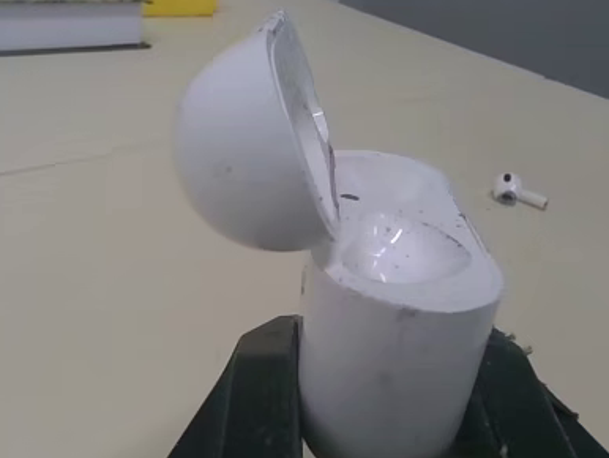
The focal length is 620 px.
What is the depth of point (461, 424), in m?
0.072
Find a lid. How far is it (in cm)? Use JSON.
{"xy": [253, 149], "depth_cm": 5.9}
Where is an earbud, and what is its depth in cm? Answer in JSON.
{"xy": [508, 190], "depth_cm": 32.9}
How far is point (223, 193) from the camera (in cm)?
6.2
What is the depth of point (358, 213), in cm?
6.9
